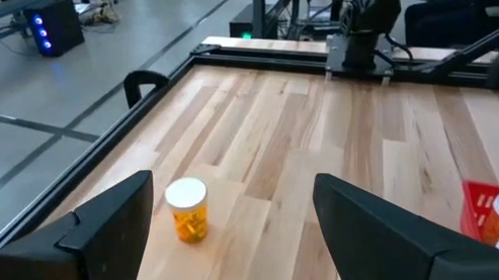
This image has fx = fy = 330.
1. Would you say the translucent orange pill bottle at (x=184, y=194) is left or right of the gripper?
I'd say left.
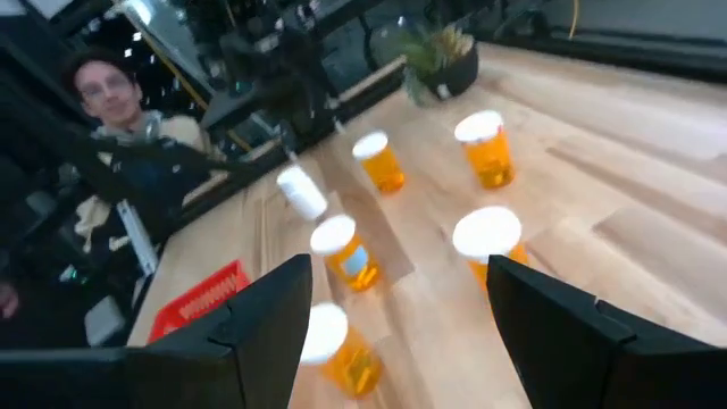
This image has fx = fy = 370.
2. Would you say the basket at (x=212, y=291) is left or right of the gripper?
I'd say left.
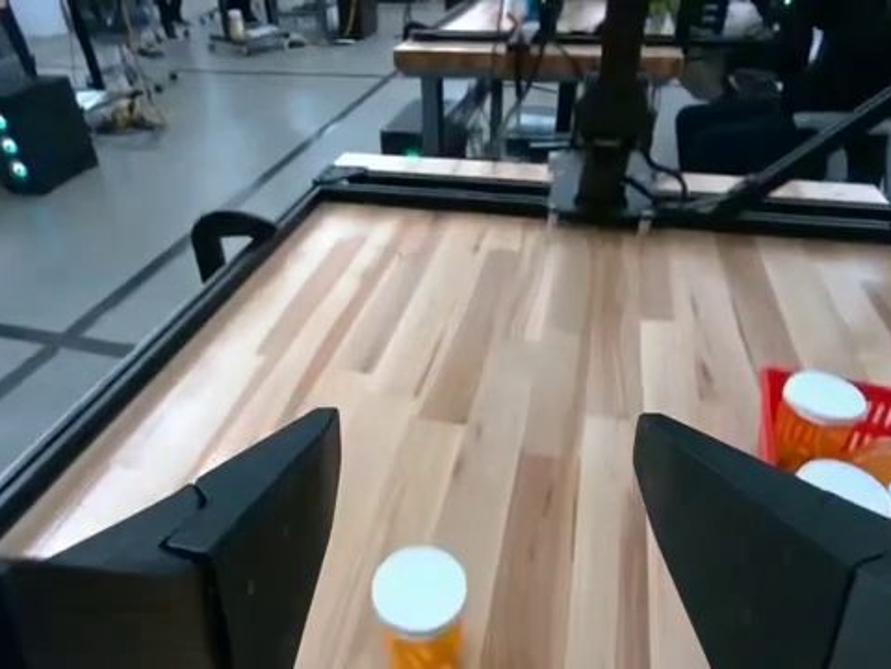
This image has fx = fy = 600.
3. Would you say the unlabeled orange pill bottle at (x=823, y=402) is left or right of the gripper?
I'd say right.
